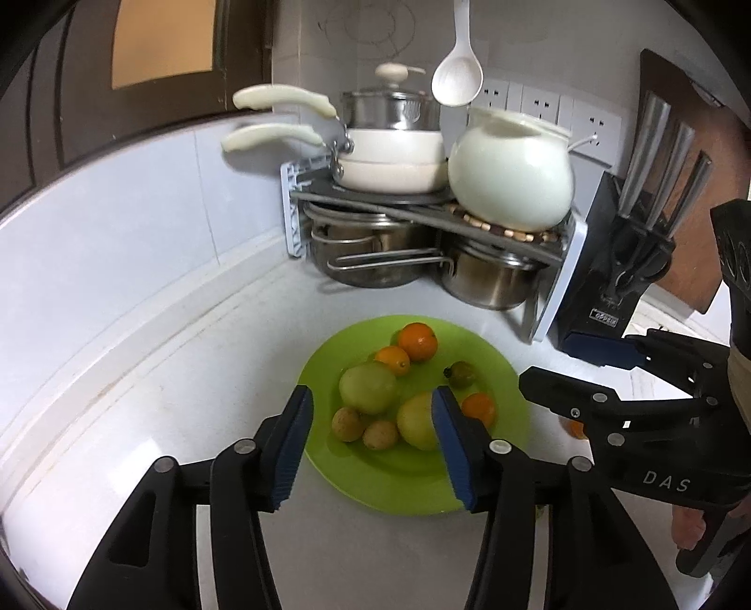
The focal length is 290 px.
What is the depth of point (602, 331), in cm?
27.9
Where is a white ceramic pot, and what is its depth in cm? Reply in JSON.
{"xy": [509, 168], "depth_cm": 23.0}
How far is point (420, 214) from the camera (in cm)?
31.4
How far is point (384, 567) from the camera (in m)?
0.152
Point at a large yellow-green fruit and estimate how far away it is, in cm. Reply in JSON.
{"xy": [413, 415], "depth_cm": 21.0}
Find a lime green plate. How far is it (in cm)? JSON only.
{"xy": [402, 479], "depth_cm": 20.0}
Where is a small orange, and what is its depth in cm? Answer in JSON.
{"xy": [418, 339], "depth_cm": 28.3}
